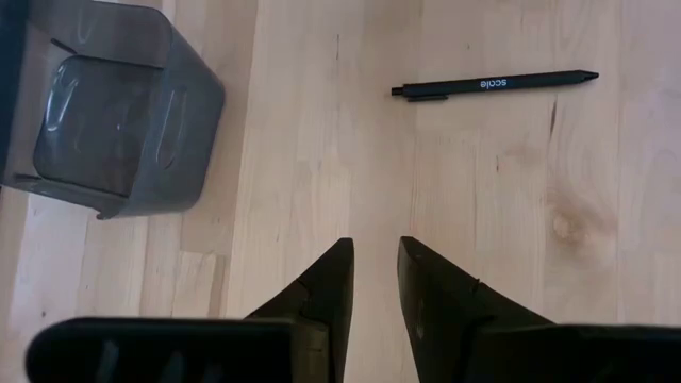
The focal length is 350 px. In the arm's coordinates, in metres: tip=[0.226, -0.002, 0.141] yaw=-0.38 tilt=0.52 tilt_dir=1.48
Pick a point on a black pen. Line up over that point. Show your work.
Black pen: at (429, 90)
Going straight down, the gripper lands at: (390, 251)
Gap right in the picture ≈ 0.033 m
Gap up in the picture ≈ 0.121 m
Picture right, in the arm's axes = (cos(yaw), sin(yaw)) = (cos(-0.38), sin(-0.38)) = (0.929, -0.371)
Picture up, in the arm's axes = (-sin(yaw), cos(yaw)) = (0.371, 0.929)
Move = gap right · picture right + gap up · picture up = 0.033 · (0.929, -0.371) + 0.121 · (0.371, 0.929) = (0.076, 0.100) m
Goal = tip + move = (0.226, -0.002) + (0.076, 0.100) = (0.302, 0.098) m
Length of the move = √(0.076² + 0.100²) = 0.126 m
Lined up to begin with (within 0.02 m)? 0.126 ≥ 0.02, so no
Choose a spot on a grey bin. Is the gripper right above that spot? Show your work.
Grey bin: at (112, 94)
Going straight down, the gripper lands at: (390, 251)
Gap right in the picture ≈ -0.252 m
Gap up in the picture ≈ 0.142 m
Picture right, in the arm's axes = (cos(yaw), sin(yaw)) = (cos(-0.38), sin(-0.38)) = (0.929, -0.371)
Picture up, in the arm's axes = (-sin(yaw), cos(yaw)) = (0.371, 0.929)
Move = gap right · picture right + gap up · picture up = -0.252 · (0.929, -0.371) + 0.142 · (0.371, 0.929) = (-0.181, 0.225) m
Goal = tip + move = (0.226, -0.002) + (-0.181, 0.225) = (0.045, 0.223) m
Length of the move = √((-0.181)² + 0.225²) = 0.289 m
Lined up (within 0.02 m)? 0.289 ≥ 0.02, so no
